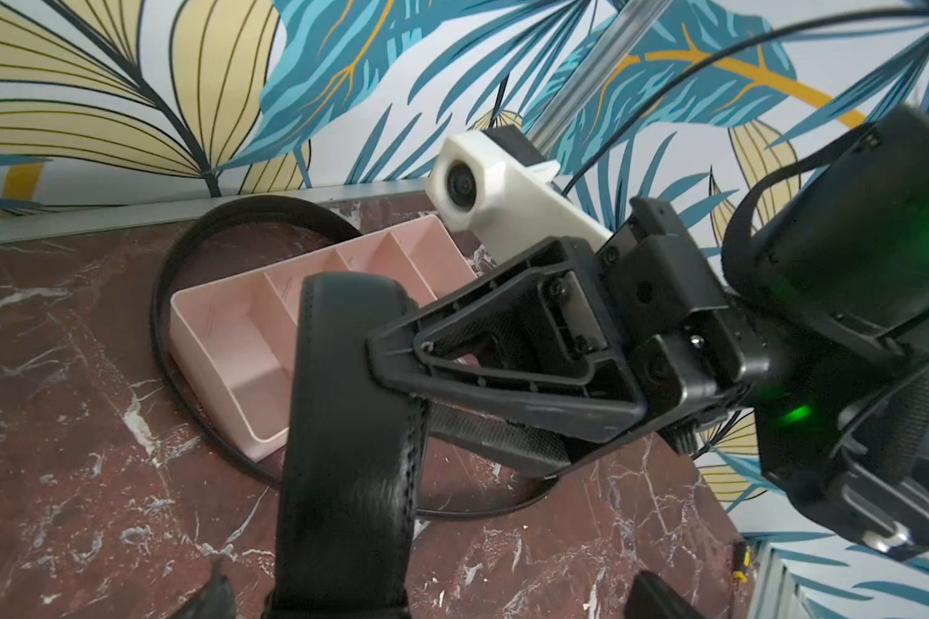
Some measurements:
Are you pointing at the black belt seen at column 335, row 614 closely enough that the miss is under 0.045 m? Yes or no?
Yes.
